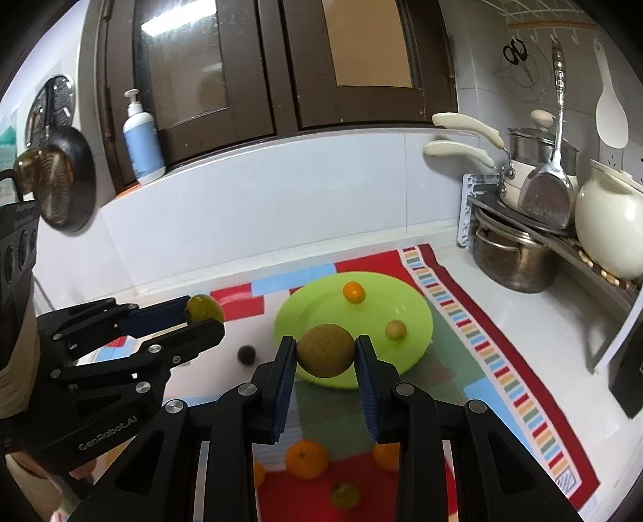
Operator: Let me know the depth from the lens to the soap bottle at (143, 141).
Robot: About 28.7 cm from the camera.
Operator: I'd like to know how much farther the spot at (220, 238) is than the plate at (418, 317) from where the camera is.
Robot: Around 8.9 cm, I think.
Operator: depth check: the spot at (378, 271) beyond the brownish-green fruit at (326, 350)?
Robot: Yes.
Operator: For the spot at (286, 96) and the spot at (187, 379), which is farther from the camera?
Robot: I'd go with the spot at (286, 96).
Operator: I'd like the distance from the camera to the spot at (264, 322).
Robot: I'd estimate 37.9 cm.
